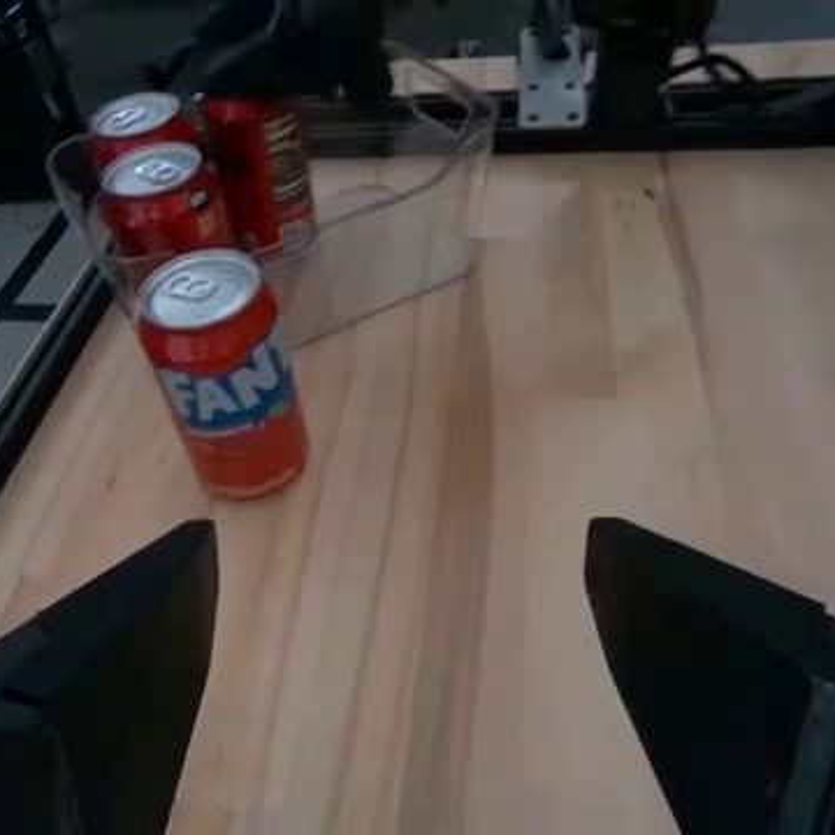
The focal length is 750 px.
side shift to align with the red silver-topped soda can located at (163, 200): left 0.096 meters
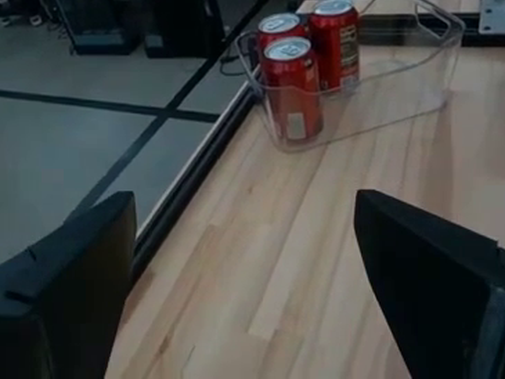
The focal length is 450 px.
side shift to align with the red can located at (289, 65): right 0.091 meters
